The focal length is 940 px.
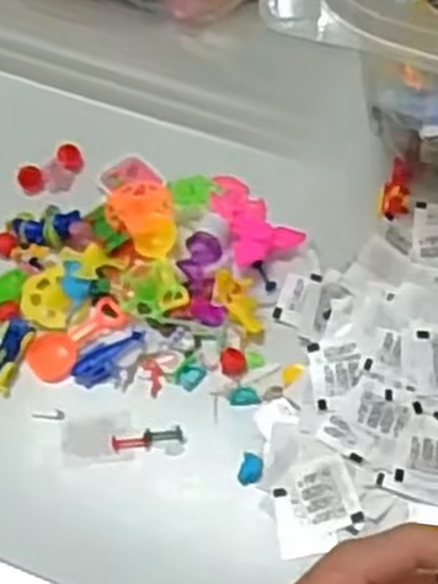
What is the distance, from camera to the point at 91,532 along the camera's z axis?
16.58 inches

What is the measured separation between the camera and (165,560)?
411 mm

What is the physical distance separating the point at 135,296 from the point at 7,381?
7.1cm

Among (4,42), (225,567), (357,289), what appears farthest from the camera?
(4,42)

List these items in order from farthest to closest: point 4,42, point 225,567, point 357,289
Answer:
point 4,42, point 357,289, point 225,567

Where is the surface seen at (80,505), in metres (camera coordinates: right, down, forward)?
(-0.062, 0.097, 0.425)

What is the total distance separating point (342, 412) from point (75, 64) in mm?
262

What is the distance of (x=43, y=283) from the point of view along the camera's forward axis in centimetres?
46.4

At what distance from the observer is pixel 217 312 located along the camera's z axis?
450 millimetres

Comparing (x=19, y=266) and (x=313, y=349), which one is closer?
(x=313, y=349)

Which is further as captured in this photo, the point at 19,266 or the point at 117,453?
the point at 19,266

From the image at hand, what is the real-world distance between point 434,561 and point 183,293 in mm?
194

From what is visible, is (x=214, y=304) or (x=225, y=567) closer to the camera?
(x=225, y=567)

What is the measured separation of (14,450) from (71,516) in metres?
0.04

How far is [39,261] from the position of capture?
1.551 ft

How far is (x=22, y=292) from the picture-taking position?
462 millimetres

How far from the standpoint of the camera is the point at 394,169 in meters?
0.47

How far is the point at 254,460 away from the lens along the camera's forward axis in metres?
0.41

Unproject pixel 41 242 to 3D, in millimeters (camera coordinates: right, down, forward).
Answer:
(-86, -23, 473)

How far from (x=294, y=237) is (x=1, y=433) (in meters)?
0.17

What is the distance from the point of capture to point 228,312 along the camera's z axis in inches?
17.67

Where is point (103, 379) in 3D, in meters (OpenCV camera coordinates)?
(-0.053, 0.041, 0.444)

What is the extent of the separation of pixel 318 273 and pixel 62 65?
0.20 meters
